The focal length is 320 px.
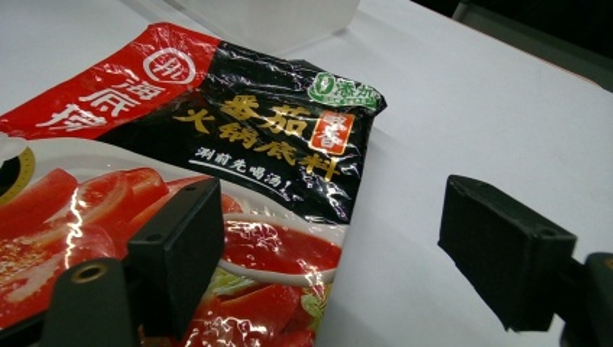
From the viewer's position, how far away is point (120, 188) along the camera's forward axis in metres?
0.101

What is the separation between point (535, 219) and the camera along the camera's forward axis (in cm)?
6.9

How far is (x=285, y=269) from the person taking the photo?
0.102m

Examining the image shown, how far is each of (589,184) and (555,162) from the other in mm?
24

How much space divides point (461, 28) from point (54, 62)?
0.404 meters

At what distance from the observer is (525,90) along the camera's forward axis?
30.0 centimetres

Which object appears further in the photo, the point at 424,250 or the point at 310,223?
the point at 424,250

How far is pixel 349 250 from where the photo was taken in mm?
146

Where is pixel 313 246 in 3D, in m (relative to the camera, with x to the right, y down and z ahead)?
(0.003, 0.026, 0.112)

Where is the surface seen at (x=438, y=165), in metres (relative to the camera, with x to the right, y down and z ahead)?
(0.085, -0.005, 0.200)

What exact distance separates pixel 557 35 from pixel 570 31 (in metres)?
0.049

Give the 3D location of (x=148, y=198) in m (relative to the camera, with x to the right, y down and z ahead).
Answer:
(-0.052, 0.008, 0.103)

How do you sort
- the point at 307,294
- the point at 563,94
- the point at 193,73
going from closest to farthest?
the point at 307,294 < the point at 193,73 < the point at 563,94

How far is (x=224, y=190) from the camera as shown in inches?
4.59

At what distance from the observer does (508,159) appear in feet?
0.720

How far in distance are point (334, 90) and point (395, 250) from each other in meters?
0.092

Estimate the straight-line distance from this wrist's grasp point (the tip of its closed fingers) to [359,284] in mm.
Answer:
50

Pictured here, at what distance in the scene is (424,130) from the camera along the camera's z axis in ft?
0.728

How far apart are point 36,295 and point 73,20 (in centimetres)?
23.6

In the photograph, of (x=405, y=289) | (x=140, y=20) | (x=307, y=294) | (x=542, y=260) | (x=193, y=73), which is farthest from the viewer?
(x=140, y=20)

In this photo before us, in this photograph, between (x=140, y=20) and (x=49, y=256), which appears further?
(x=140, y=20)

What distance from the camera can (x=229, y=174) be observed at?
0.402 ft

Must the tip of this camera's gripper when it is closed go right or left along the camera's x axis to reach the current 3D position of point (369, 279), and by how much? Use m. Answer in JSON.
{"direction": "right", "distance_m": 0.019}

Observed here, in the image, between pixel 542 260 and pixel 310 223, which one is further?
pixel 310 223

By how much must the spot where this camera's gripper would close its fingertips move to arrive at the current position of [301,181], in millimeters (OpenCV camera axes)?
(-11, -3, 19)

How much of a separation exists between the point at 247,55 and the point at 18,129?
0.114m

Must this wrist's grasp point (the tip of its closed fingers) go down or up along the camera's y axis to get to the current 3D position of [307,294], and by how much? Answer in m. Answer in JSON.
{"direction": "down", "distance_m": 0.031}
